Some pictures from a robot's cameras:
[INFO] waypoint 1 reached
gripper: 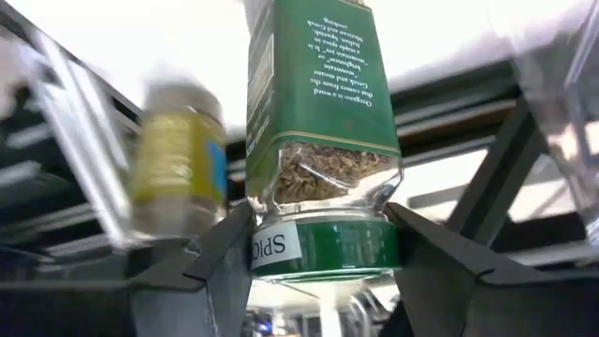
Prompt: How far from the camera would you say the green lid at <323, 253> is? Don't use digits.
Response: Seven centimetres

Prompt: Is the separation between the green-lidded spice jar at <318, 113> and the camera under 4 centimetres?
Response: Nope

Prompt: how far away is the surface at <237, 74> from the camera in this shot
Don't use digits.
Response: Sixteen centimetres

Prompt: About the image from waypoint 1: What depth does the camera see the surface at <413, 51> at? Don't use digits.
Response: Sixteen centimetres

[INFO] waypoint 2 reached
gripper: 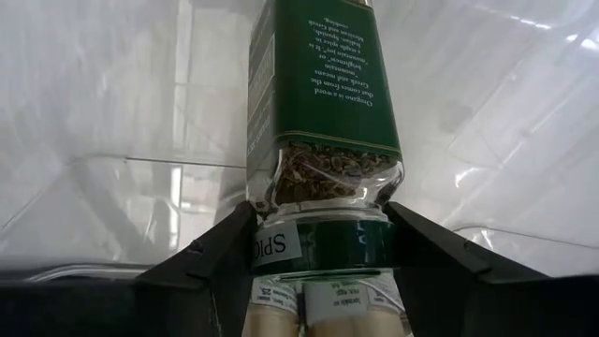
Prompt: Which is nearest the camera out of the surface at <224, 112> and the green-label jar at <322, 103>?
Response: The green-label jar at <322, 103>

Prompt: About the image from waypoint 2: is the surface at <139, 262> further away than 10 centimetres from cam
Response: Yep

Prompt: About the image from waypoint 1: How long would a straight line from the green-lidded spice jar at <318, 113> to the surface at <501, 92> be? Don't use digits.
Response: Fourteen centimetres

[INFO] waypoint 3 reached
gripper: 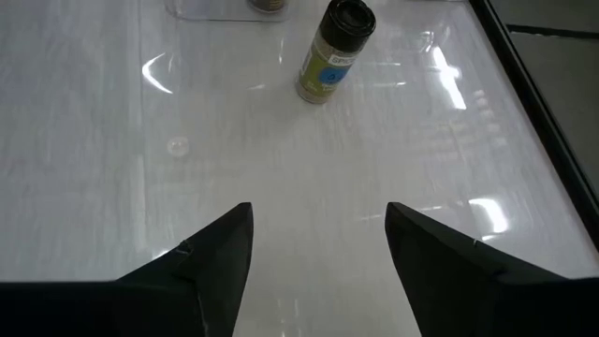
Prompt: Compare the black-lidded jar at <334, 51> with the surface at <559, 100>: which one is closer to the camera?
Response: The black-lidded jar at <334, 51>

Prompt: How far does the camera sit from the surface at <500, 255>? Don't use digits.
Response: Seven centimetres

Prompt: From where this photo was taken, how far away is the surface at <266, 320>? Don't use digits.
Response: Twenty-five centimetres

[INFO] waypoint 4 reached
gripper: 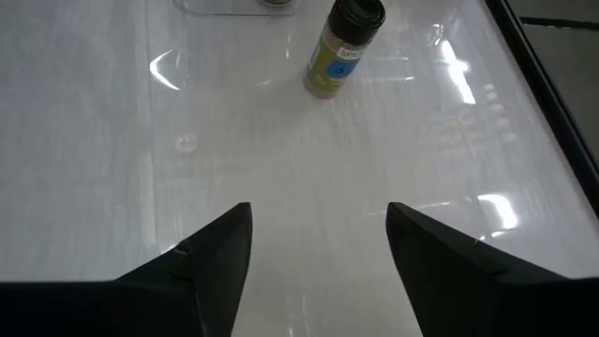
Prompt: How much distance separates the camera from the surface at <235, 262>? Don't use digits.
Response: Eight centimetres

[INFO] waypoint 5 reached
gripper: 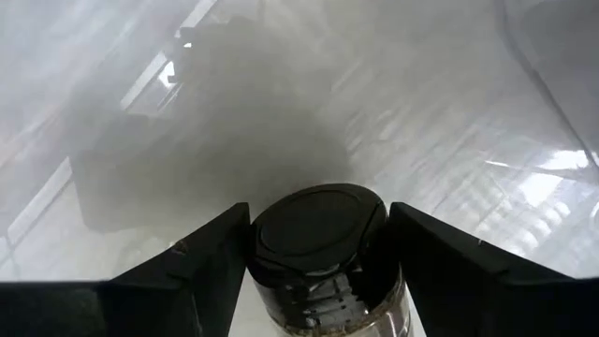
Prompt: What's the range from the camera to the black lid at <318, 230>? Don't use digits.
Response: Nine centimetres

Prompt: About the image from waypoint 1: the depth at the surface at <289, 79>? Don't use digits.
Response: Nine centimetres

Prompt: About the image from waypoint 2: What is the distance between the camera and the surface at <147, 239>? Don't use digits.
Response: Twenty-seven centimetres

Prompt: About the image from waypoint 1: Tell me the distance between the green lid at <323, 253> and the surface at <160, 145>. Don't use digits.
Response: Eleven centimetres

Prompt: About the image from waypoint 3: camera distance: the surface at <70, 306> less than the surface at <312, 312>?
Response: Yep

